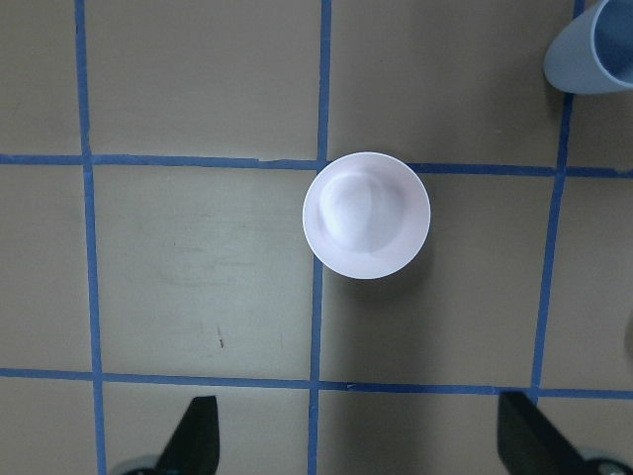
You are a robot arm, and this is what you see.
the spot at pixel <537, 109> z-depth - 45.1 cm
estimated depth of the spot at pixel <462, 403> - 50.2 cm
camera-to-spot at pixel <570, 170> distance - 45.9 cm
